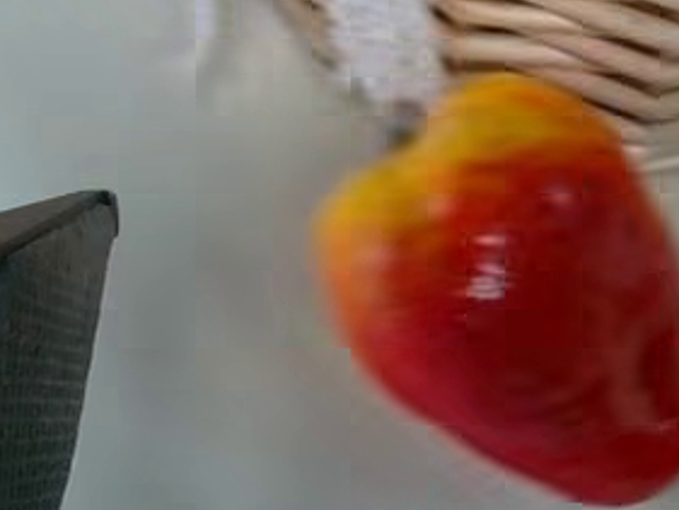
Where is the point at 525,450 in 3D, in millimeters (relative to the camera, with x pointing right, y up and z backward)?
(28, -29, -146)

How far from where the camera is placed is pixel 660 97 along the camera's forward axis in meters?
0.163

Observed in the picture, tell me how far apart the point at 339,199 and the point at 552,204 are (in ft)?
0.108

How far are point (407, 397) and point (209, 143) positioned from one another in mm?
71

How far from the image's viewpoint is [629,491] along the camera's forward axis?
0.488ft

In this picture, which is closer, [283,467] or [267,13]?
[283,467]

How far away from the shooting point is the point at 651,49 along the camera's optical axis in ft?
0.502

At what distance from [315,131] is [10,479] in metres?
0.125

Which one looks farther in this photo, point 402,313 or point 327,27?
point 327,27

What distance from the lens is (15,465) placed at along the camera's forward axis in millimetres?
77

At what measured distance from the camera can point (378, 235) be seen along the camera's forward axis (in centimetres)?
13.9

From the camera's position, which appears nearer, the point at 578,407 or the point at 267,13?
the point at 578,407

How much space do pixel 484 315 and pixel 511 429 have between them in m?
0.020

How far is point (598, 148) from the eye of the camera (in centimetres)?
14.1

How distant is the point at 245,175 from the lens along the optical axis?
187 millimetres

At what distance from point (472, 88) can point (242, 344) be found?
0.191 feet

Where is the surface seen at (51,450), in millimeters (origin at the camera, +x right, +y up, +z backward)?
(-25, -17, -86)

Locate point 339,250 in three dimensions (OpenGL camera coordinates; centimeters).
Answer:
(0.0, 0.1, -14.4)

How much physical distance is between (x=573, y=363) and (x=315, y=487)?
0.152 ft

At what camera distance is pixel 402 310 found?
0.452 ft

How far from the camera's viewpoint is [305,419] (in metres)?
0.161
